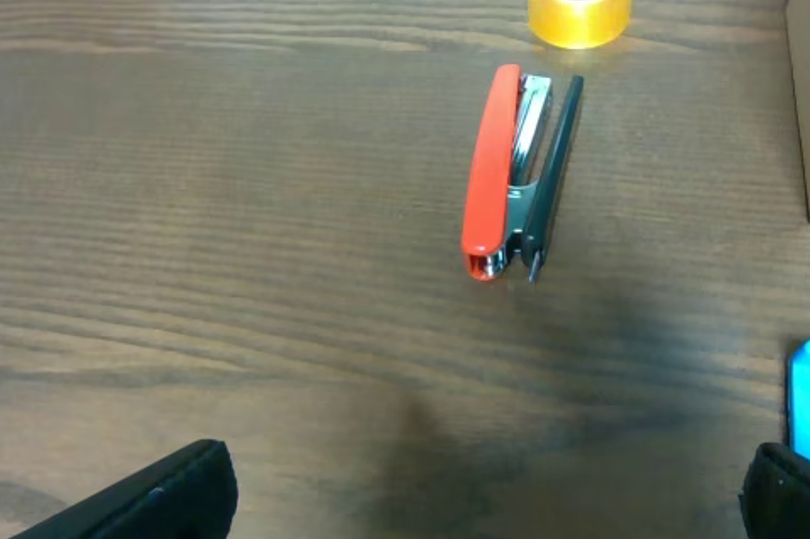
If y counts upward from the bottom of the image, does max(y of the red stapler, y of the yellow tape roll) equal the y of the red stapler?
no
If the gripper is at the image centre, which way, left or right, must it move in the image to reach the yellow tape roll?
right
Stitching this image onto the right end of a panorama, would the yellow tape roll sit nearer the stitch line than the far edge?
no
